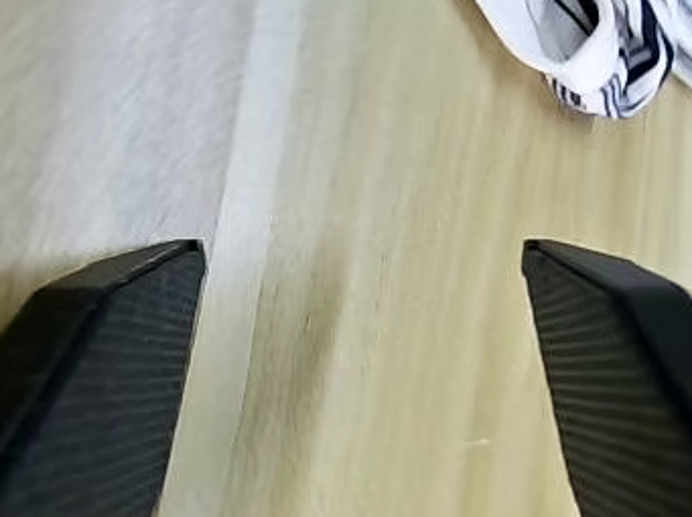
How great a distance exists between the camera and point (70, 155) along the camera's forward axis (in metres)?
0.093

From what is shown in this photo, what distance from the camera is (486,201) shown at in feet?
0.500

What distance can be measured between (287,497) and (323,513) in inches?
0.40

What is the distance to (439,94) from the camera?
0.142 metres

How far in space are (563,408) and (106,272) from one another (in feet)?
0.227

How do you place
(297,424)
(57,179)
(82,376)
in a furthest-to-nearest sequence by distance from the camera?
(297,424) > (57,179) > (82,376)

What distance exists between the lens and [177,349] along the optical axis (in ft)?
0.339

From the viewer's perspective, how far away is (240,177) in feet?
0.368

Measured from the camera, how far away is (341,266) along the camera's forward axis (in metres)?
0.128

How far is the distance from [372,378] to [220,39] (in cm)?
7.5

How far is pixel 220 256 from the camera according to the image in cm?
11.1

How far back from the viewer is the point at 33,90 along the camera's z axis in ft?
0.295

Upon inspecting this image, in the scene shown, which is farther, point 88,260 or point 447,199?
point 447,199

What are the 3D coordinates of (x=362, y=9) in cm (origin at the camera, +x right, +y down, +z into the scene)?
(0.3, -5.3, 12.7)

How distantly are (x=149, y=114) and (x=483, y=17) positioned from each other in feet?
0.292

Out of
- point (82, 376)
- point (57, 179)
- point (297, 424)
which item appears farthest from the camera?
point (297, 424)

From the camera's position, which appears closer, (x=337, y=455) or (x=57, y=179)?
(x=57, y=179)

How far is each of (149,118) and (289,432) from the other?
0.064m

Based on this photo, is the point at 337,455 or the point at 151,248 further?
the point at 337,455

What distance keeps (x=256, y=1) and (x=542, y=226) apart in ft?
0.315

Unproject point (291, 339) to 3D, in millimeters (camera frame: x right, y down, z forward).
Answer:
(-11, 16, 122)

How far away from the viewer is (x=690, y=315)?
6.7cm

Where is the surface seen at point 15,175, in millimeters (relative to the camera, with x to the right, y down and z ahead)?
(-47, -12, 89)
